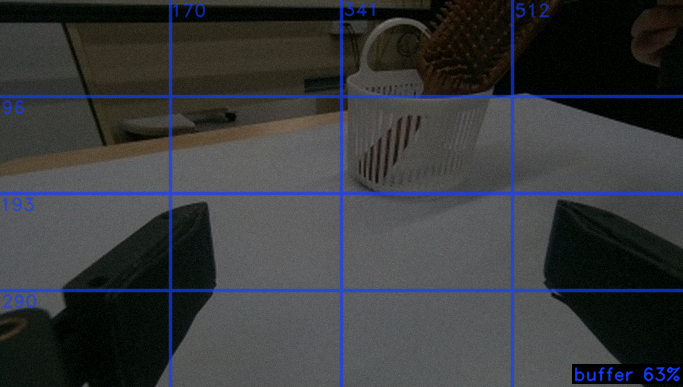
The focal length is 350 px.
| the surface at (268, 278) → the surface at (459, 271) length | 5.1 inches |
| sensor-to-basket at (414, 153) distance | 11.3 inches |
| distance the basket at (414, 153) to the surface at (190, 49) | 47.8 inches |
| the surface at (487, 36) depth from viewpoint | 11.3 inches |
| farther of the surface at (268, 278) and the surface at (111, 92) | the surface at (111, 92) |
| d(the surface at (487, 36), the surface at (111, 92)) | 50.8 inches |
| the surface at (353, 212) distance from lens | 11.6 inches |
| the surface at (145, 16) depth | 34.7 inches |
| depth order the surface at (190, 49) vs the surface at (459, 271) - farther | the surface at (190, 49) |
